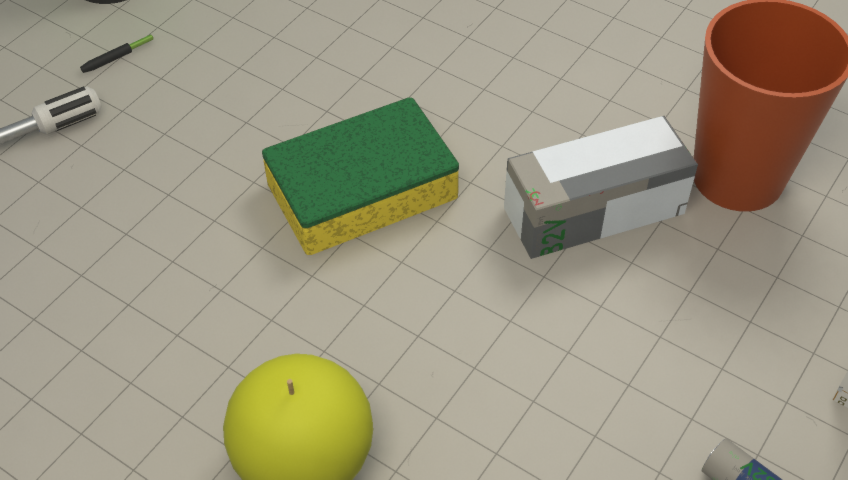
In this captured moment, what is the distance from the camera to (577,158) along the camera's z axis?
646 millimetres

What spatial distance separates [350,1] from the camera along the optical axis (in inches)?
31.69

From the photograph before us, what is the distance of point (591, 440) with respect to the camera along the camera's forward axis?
0.584 metres

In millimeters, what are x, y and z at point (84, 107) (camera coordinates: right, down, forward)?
(-218, -85, 720)

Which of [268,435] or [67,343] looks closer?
[268,435]

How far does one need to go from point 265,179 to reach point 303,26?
144mm

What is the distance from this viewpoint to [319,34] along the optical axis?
30.84 inches

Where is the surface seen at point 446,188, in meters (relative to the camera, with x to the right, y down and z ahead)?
(0.014, -0.031, 0.673)

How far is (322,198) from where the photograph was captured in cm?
64.7

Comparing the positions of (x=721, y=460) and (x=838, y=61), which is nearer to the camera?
(x=721, y=460)

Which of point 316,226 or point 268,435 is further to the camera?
point 316,226

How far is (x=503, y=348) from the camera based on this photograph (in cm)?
62.0

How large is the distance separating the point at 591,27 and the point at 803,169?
0.592ft

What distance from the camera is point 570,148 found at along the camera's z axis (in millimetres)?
651

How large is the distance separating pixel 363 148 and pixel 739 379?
0.253 meters

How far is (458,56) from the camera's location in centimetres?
76.8

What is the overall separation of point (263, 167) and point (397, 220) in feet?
0.319
